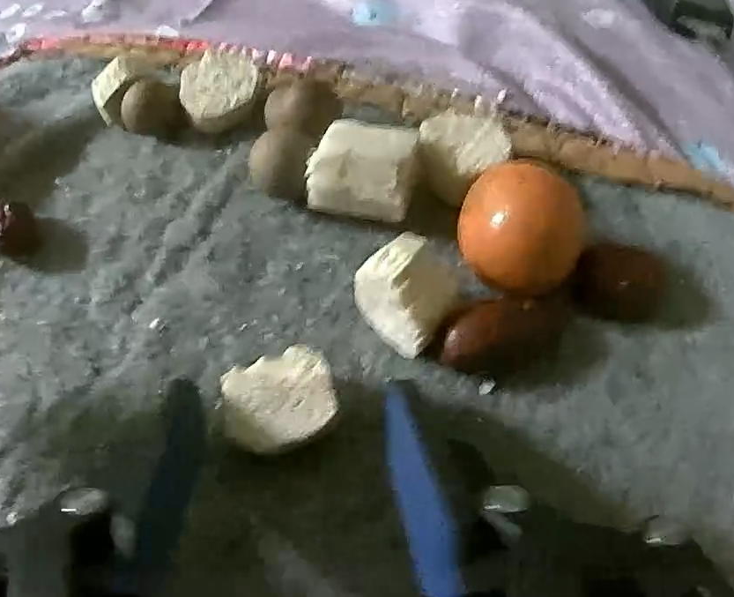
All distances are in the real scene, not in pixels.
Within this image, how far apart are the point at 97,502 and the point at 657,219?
6.62 inches

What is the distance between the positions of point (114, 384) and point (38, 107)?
0.505 ft

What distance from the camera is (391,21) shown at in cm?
23.3

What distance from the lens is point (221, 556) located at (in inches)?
4.28

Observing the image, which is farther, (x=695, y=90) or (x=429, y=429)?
(x=695, y=90)

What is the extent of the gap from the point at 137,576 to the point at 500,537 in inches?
2.09

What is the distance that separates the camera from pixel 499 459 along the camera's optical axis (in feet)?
0.400

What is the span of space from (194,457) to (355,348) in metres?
0.053

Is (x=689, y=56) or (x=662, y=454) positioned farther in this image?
(x=689, y=56)

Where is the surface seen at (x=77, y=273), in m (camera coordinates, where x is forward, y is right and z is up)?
(0.152, -0.089, 0.007)

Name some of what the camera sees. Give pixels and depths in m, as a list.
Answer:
- pale sugarcane chunk (279, 410): 0.114 m
- grey mat (147, 322): 0.142 m

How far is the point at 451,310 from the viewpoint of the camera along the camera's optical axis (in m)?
0.129

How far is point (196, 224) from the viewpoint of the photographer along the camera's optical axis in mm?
161

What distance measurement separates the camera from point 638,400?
12.8 centimetres

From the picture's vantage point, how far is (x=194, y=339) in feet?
0.459

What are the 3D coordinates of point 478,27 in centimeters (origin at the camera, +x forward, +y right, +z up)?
(21.6, 5.3, 11.7)

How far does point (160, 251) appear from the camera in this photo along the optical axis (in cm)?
15.6

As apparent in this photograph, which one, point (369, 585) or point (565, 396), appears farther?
point (565, 396)
